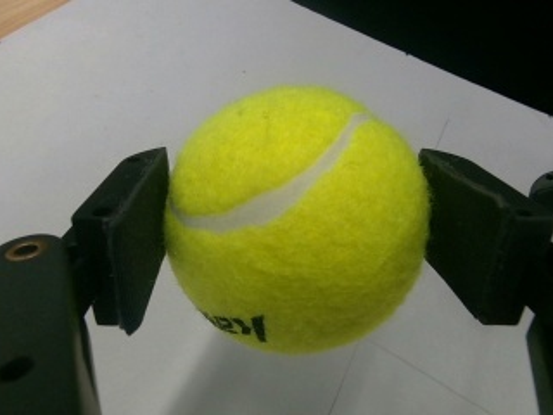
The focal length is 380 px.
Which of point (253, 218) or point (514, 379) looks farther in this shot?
point (514, 379)

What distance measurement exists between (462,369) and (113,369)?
16.5cm

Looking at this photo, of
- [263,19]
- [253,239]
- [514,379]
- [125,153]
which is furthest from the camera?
[263,19]

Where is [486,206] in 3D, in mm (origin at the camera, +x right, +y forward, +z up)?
(44, 80, 0)

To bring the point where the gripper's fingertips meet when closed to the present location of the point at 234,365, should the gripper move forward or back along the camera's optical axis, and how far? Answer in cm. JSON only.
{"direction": "forward", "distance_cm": 6.1}

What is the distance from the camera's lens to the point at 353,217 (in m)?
0.066

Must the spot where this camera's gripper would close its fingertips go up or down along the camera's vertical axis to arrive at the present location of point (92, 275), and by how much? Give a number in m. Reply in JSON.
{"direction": "down", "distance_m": 0.018}

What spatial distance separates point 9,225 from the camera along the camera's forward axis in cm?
18.5

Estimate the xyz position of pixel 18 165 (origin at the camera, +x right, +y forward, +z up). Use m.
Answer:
(-0.145, 0.205, 0.024)

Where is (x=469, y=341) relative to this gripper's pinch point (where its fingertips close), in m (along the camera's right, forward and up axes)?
(0.097, 0.087, -0.074)

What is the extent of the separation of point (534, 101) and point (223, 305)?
891mm

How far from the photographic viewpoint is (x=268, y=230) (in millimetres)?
64

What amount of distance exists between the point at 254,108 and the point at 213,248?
0.028 m

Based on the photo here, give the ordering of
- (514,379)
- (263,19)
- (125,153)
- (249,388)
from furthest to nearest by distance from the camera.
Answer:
(263,19) → (125,153) → (514,379) → (249,388)

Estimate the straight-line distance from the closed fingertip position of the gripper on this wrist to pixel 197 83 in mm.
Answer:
189

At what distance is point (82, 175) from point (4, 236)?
0.049m

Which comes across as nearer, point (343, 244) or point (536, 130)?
point (343, 244)

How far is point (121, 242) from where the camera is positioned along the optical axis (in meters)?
0.073

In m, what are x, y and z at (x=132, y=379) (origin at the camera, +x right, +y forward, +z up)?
(-0.062, 0.158, -0.074)

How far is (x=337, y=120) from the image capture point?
7.0 centimetres

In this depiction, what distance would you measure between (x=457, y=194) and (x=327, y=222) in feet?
0.140

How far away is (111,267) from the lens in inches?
2.85

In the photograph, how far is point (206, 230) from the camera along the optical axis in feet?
0.225

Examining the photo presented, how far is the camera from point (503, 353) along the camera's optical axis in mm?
194

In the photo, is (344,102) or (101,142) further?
(101,142)

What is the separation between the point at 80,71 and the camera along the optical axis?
10.02 inches

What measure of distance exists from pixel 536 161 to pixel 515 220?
255mm
